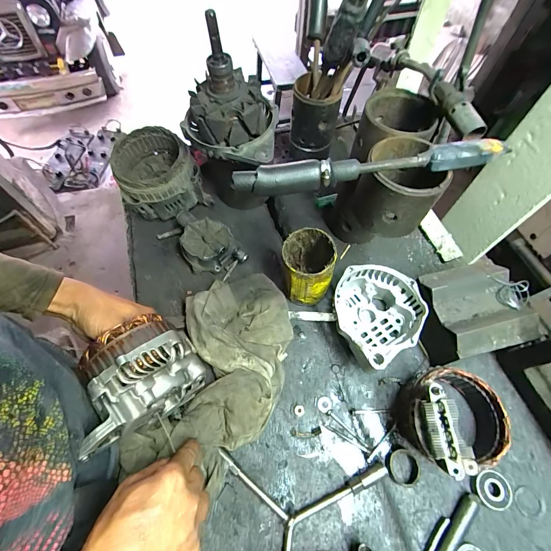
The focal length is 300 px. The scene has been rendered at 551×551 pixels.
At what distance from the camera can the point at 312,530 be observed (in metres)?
0.35

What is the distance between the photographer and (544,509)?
36.3 centimetres

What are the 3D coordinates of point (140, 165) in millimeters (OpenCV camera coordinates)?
(-261, -213, 578)

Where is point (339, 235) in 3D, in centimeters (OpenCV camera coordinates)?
(11.5, -7.1, 53.2)

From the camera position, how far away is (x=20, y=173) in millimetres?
1353

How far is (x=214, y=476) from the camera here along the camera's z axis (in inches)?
13.96

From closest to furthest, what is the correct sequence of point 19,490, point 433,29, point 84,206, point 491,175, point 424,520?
point 19,490
point 424,520
point 433,29
point 491,175
point 84,206

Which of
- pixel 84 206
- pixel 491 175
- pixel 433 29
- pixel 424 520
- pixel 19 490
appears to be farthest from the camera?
pixel 84 206

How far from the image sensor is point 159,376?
0.34m

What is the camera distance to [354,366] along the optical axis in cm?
44.1

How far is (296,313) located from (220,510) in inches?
10.70

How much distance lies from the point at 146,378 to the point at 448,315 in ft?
1.27

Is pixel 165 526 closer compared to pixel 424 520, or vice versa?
pixel 165 526

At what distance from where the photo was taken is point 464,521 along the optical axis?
1.125ft

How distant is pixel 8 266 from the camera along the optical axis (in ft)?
1.11

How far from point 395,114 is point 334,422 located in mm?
424

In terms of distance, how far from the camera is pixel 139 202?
20.18 inches

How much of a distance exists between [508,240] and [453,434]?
0.59 m

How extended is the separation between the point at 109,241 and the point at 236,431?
5.118 feet

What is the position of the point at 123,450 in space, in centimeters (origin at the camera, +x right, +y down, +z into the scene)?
(-18.6, 21.4, 36.3)

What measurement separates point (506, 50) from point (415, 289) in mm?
1800

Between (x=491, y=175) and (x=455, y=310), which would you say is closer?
(x=455, y=310)

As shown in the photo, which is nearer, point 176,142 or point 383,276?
point 383,276
